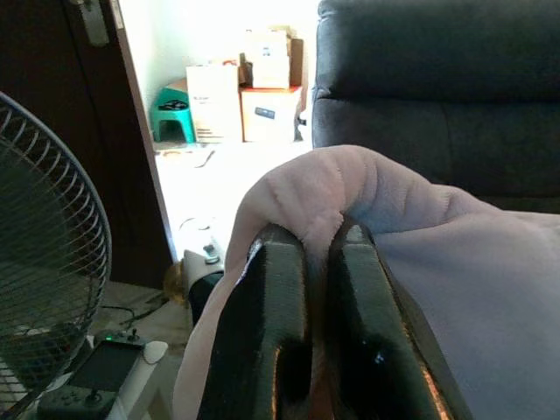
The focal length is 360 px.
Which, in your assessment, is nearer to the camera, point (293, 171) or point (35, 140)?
point (293, 171)

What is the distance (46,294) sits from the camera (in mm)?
325

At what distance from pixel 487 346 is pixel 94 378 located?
24.48 inches

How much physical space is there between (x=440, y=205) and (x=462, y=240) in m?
0.012

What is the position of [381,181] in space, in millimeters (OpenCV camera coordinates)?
(29, -7, 104)

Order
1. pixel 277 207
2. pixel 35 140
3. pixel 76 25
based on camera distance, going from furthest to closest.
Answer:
1. pixel 76 25
2. pixel 35 140
3. pixel 277 207

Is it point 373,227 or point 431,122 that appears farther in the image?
point 431,122

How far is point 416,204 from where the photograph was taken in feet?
0.346

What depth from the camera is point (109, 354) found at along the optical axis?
0.607 m

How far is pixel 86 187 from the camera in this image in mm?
323

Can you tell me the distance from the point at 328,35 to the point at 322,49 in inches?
1.16

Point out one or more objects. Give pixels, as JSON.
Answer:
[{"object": "green stool", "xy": [175, 108]}]

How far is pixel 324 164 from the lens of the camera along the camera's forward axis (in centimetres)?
9.5

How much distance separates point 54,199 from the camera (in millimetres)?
314

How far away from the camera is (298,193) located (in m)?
0.088

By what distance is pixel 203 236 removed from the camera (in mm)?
1131

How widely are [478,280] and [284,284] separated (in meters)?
0.062

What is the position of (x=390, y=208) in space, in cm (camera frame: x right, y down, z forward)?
(3.2, 0.1, 10.4)
